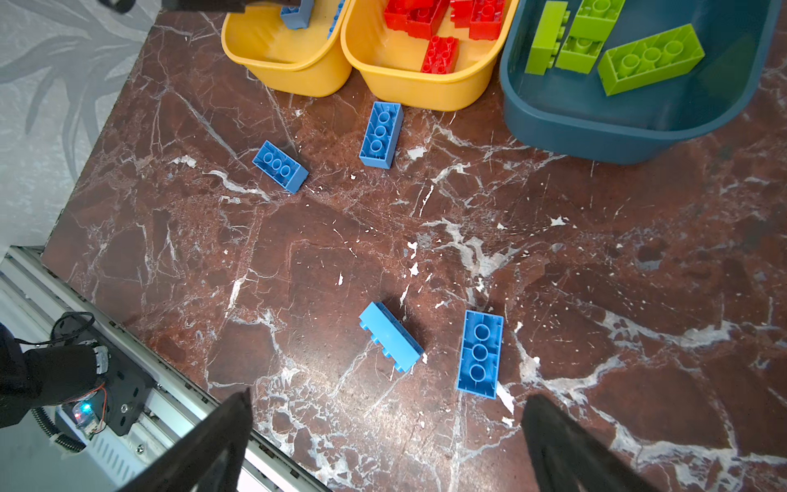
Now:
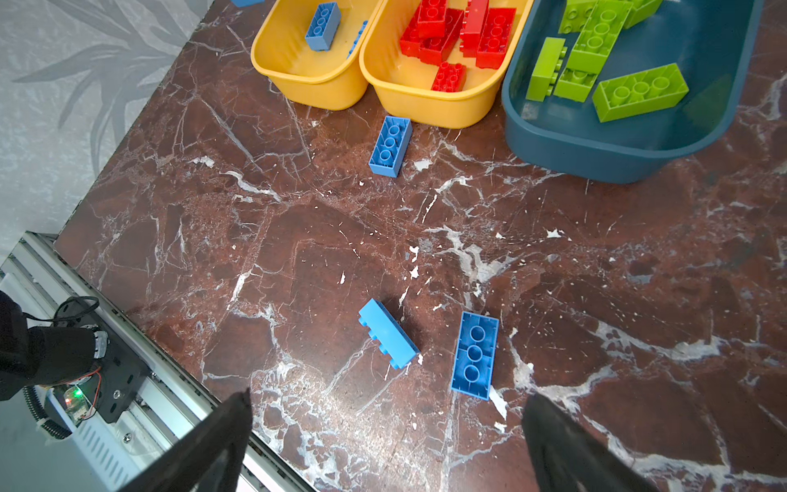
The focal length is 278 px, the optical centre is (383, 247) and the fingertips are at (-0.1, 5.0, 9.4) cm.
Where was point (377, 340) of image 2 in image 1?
[379, 343]
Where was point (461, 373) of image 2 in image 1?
[467, 372]
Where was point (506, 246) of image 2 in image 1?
[508, 237]
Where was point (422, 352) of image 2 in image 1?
[426, 351]
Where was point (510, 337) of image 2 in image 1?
[515, 332]
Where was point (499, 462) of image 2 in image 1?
[507, 455]
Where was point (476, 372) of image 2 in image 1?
[482, 371]
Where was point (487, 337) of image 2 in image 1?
[492, 335]
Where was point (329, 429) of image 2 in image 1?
[338, 431]
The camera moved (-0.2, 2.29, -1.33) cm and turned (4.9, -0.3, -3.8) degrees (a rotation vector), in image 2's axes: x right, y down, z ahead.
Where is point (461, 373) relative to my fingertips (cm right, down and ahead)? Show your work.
Same point in image 1: (467, 372)
Lens distortion: small
Corrected for the turn = (467, 372) rotated by (-4.9, 0.3, 3.8) degrees = (463, 408)
Shift in y = 408 - 373 = 35 px
Pixels from centre = 408 - 247 = 161 px
Depth = (focal length * move down - pixels from centre * move ahead) / shift = (278 * 2.29 - 161 * (-1.33)) / 35 = (636.62 - (-214.13)) / 35 = 850.75 / 35 = 24.3 cm
Right of the camera ≈ 6.9 cm
Down from the camera ≈ 10.3 cm
From the fingertips = (right, down, depth) - fingertips = (6.9, 10.3, 24.3) - (-0.1, 5.0, 9.4) = (7.0, 5.3, 14.9) cm
If I closed now, would that point be between the fingertips? no
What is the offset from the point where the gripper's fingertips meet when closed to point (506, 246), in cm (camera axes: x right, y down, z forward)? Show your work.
Same point in image 1: (508, 237)
Lens distortion: small
Corrected for the turn = (508, 237) rotated by (-4.9, 0.3, 3.8) degrees = (510, 269)
Shift in y = 269 - 246 = 23 px
Pixels from centre = 269 - 247 = 22 px
Depth = (focal length * move down - pixels from centre * move ahead) / shift = (278 * 2.29 - 22 * (-1.33)) / 23 = (636.62 - (-29.26)) / 23 = 665.88 / 23 = 29.0 cm
Right of the camera = (x - centre x) * depth / focal length = (506 - 383) * 29.0 / 278 = 12.8 cm
Down from the camera = (y - centre y) * depth / focal length = (246 - 247) * 29.0 / 278 = -0.1 cm
From the fingertips = (right, down, depth) - fingertips = (12.8, -0.1, 29.0) - (-0.1, 5.0, 9.4) = (12.9, -5.1, 19.6) cm
If I closed now, would that point be between the fingertips? no
